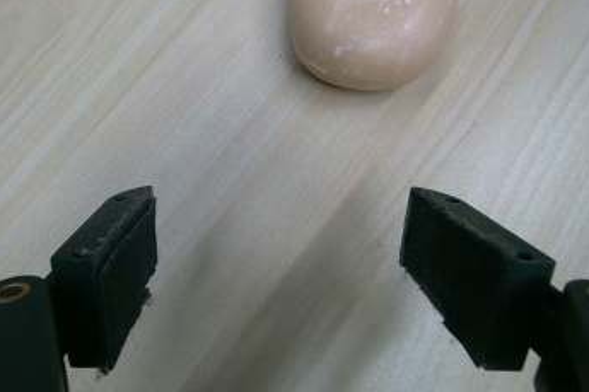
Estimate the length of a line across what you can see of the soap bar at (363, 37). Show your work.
Real size ≈ 5.1 cm
Opposite edges: (291, 37), (446, 37)
Apparent size = 446 - 291 = 155 px
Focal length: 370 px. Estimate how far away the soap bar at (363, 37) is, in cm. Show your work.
Depth = focal length × real size / apparent size = 370 × 5.1 / 155 = 12.2 cm
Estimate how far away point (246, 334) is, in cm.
12.2
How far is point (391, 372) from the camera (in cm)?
11.8
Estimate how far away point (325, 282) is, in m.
0.125
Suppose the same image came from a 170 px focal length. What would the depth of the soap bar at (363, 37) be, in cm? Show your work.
Depth = focal length × real size / apparent size = 170 × 5.1 / 155 = 5.6 cm
